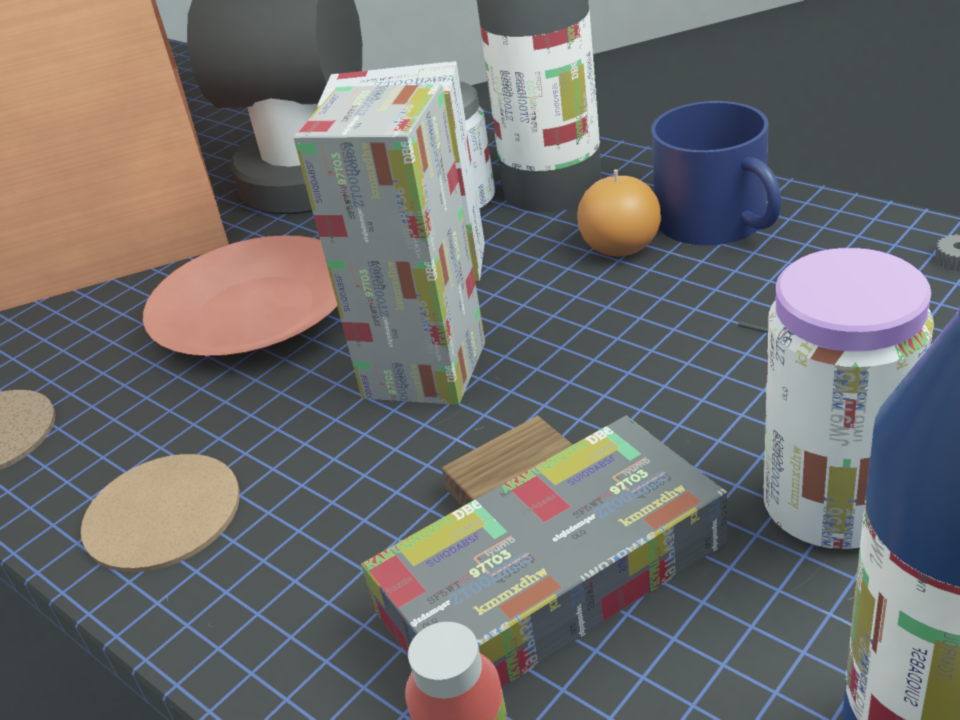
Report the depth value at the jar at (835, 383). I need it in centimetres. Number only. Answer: 51.1
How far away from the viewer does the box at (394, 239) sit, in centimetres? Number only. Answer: 65.5
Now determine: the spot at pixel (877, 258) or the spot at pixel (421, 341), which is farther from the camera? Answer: spot at pixel (421, 341)
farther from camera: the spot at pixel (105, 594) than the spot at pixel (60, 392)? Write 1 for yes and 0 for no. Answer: 0
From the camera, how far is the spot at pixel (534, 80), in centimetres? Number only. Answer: 84.7
